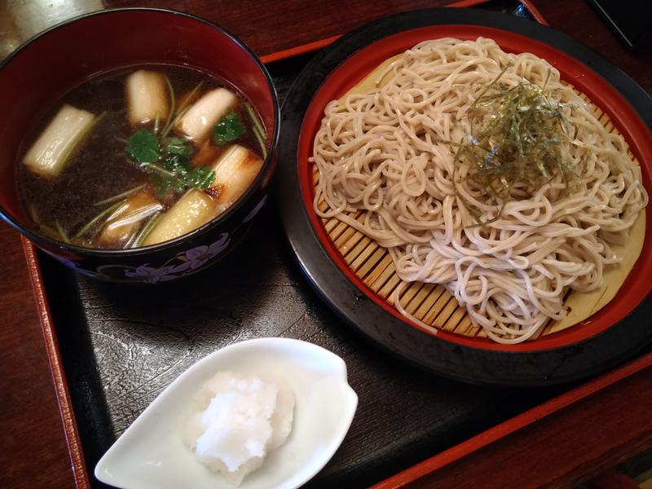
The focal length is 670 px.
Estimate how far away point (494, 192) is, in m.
0.426
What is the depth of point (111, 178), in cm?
37.6
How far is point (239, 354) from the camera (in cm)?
34.8
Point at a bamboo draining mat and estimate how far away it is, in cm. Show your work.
Position in the image: (414, 293)
Edge pixels: (360, 279), (636, 161)
Span in pixels = sqrt((636 - 360)^2 + (279 - 161)^2) = 300 px
Actual span: about 18.5 cm
Distance from the camera = focal length * actual span / span in pixels = 670 * 18.5 / 300 = 41.3 cm
